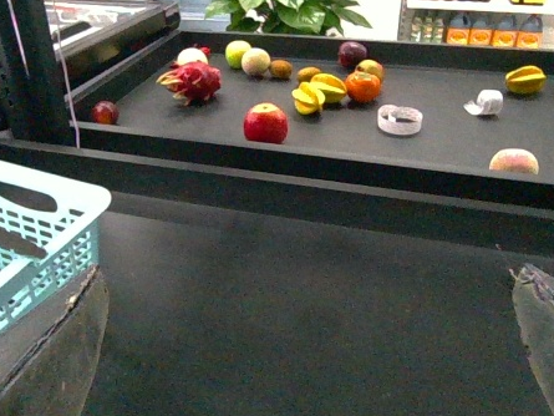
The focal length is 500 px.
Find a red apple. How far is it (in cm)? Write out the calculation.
Location: (267, 122)
Endpoints: (243, 123), (288, 123)
Apparent size = 288 − 243 = 45 px
Actual size ≈ 9.3 cm
Depth = focal length × actual size ÷ apparent size = 500 × 9.3 ÷ 45 = 103.3 cm
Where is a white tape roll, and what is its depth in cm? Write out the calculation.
Location: (400, 120)
Endpoints: (378, 118), (421, 124)
Apparent size = √((421 − 378)² + (124 − 118)²) = 43 px
Actual size ≈ 9.4 cm
Depth = focal length × actual size ÷ apparent size = 500 × 9.4 ÷ 43 = 109.3 cm
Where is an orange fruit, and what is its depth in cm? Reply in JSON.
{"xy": [365, 87], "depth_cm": 120.1}
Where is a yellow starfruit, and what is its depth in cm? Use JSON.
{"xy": [314, 95], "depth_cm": 116.9}
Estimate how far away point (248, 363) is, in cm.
58.3
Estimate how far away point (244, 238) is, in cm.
77.7
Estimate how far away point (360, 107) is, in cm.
120.4
